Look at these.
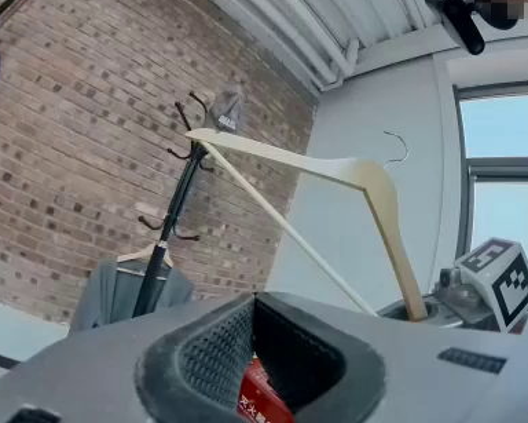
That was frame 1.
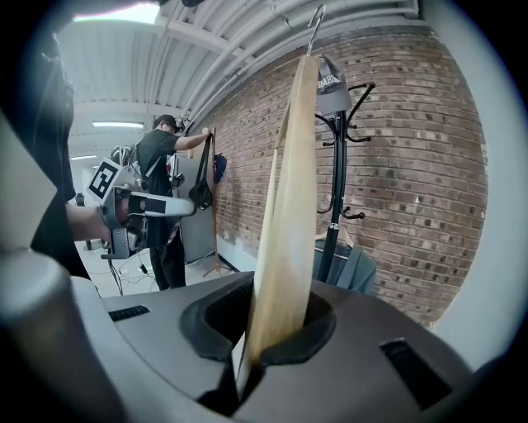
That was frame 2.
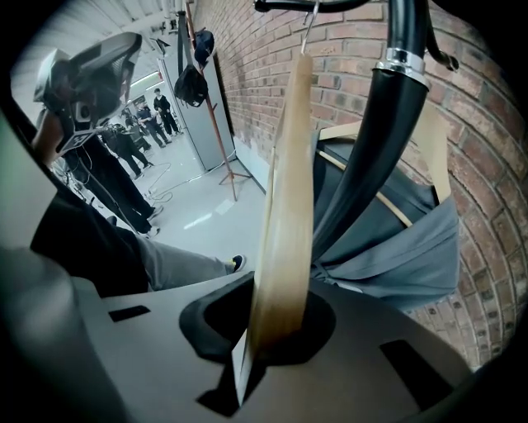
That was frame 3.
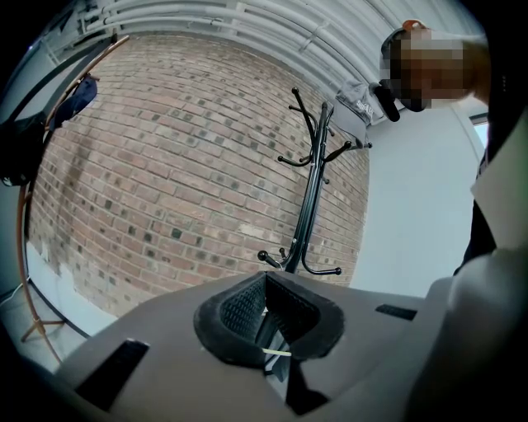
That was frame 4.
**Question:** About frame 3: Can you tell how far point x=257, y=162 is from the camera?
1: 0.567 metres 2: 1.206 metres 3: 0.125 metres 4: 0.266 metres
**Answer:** 2: 1.206 metres

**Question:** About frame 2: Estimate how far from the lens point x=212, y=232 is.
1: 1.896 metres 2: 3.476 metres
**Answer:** 1: 1.896 metres

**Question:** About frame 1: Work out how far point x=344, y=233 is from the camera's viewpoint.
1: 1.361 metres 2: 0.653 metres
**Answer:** 1: 1.361 metres

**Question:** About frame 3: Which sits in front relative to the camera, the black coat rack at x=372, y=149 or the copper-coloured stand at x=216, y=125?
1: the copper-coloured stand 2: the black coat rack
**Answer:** 2: the black coat rack

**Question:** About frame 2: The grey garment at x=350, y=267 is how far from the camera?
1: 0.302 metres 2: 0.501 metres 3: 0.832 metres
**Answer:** 2: 0.501 metres

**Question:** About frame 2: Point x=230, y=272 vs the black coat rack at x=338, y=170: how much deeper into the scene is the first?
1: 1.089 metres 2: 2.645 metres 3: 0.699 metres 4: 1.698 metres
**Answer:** 1: 1.089 metres

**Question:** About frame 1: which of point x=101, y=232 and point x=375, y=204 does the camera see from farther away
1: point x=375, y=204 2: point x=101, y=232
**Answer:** 2: point x=101, y=232

